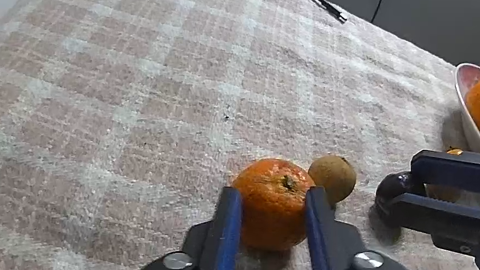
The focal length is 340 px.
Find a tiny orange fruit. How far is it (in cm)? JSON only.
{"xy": [271, 186], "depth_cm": 12.6}
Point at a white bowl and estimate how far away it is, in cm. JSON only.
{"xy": [469, 75], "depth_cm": 29.8}
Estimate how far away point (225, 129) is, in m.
0.173
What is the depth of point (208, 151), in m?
0.160
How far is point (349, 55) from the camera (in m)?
0.276
